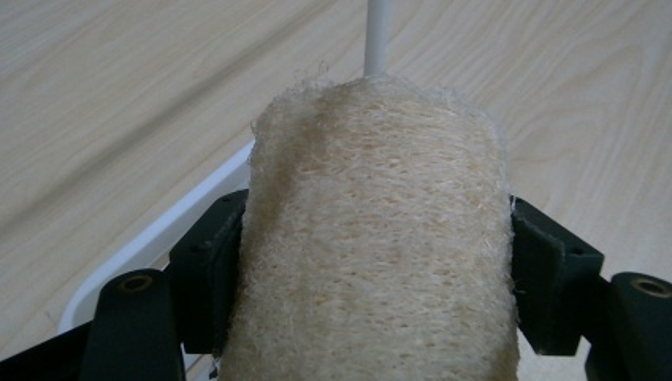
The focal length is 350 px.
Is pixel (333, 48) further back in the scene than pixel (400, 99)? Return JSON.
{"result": true}
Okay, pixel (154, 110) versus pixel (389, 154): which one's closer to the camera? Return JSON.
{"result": "pixel (389, 154)"}
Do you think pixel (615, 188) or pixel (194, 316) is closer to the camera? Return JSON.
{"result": "pixel (194, 316)"}
